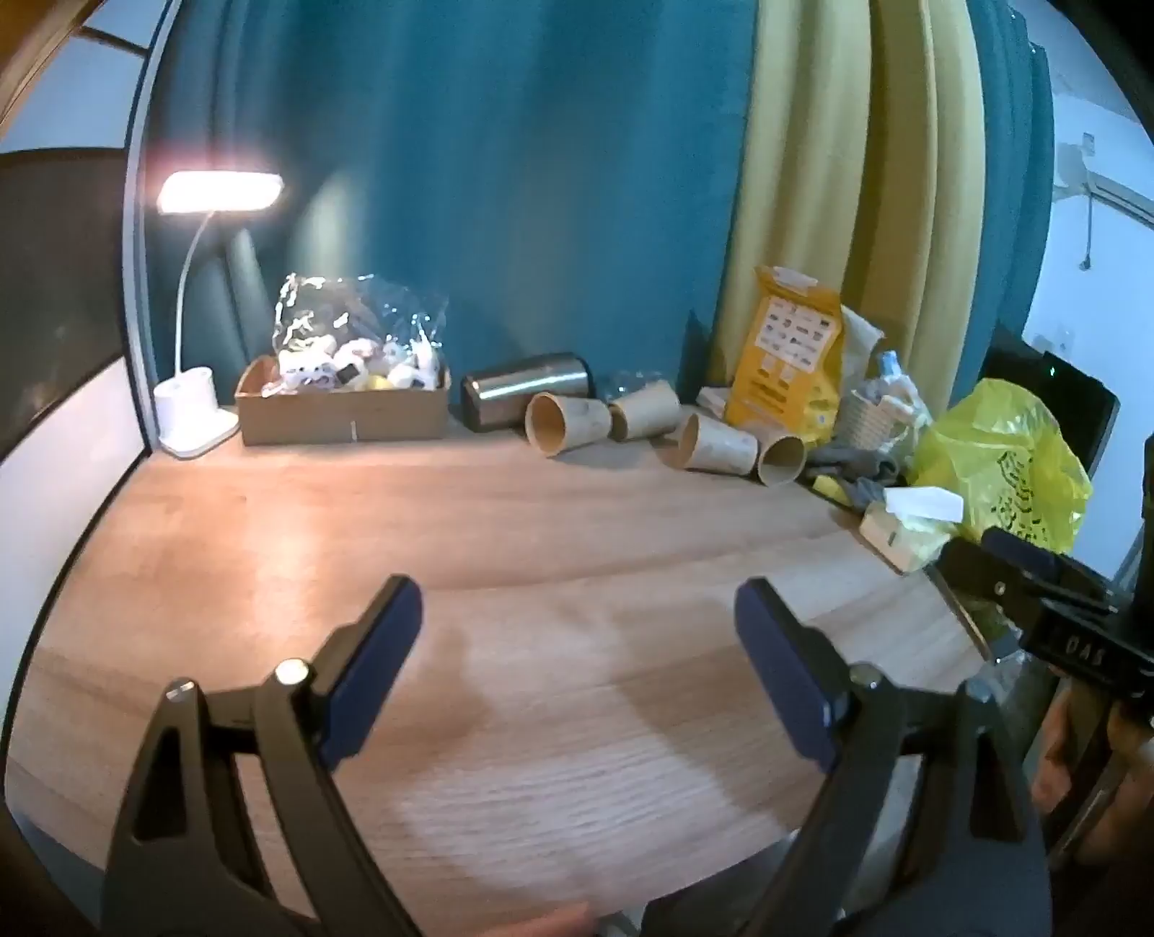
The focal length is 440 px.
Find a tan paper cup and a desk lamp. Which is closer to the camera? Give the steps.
Tan paper cup: pixel (559, 424), depth ≈ 51.8 cm
Desk lamp: pixel (194, 424), depth ≈ 37.4 cm
Comparison: 37.4 < 51.8
Answer: desk lamp
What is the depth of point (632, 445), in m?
0.564
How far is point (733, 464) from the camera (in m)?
0.508
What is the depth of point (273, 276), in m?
0.407
